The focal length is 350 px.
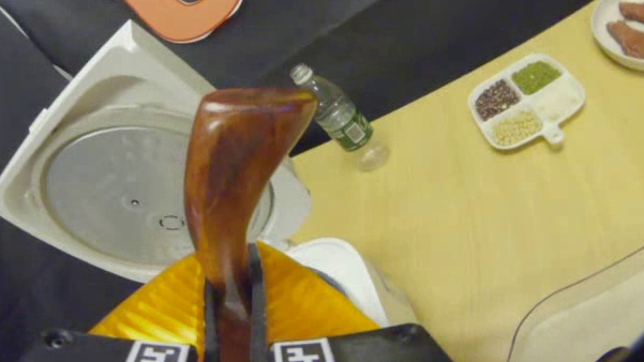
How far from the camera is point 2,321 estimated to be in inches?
18.97

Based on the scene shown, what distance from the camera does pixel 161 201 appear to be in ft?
0.64

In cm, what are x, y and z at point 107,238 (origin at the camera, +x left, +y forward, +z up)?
(14.8, 21.2, -5.5)

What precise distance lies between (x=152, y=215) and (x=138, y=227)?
1.9 centimetres

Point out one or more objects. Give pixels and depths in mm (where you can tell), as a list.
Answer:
- lid (118,191): 182 mm
- tub (601,347)
- divided dish (525,100)
- bottle (338,114): 472 mm

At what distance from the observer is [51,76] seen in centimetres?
57.4

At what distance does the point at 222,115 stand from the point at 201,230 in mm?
42

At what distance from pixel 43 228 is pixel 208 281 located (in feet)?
0.57

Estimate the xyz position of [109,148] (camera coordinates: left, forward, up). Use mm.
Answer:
(111, 158, 16)

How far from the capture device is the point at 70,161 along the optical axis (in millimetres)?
159

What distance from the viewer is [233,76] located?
659 millimetres

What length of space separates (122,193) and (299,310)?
0.471 feet

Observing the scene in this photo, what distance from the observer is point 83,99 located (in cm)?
13.3

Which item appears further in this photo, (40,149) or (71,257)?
(71,257)

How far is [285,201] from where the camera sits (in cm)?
21.2

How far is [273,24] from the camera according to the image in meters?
0.58

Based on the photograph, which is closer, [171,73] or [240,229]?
[240,229]

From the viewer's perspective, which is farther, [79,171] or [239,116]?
[79,171]
